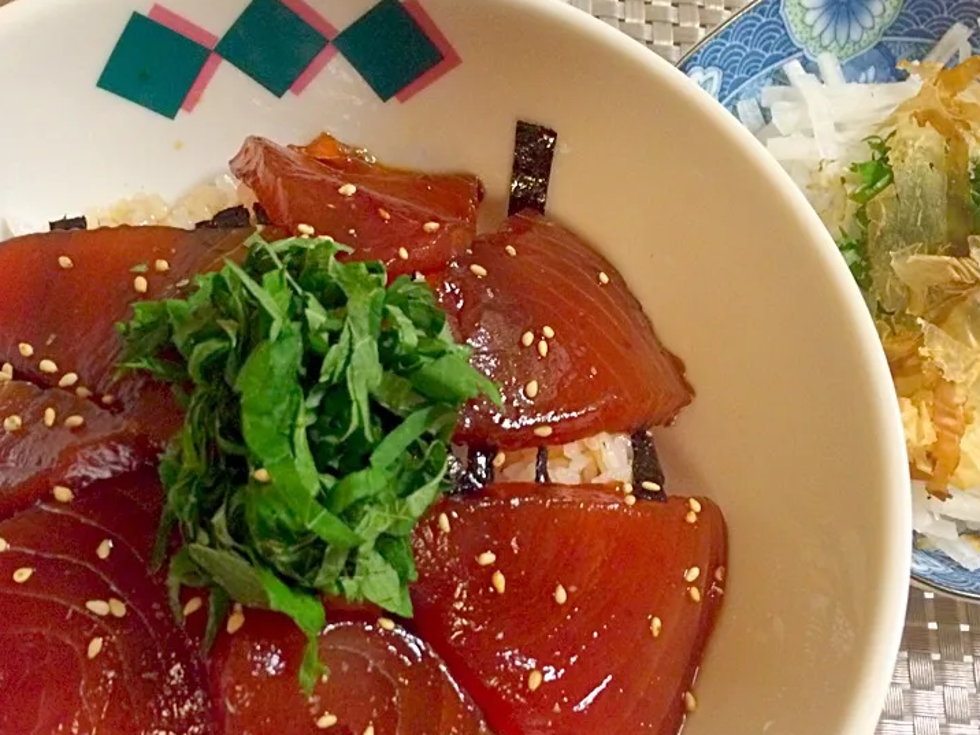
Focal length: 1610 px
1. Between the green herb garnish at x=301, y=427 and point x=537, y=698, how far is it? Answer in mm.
54 millimetres
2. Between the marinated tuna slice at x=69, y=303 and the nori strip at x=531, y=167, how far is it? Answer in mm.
83 millimetres
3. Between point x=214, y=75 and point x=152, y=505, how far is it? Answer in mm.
78 millimetres
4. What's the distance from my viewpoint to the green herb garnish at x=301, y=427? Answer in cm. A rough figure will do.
23 centimetres
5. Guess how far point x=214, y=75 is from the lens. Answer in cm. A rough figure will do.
28 centimetres
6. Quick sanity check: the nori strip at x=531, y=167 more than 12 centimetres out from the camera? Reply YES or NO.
YES
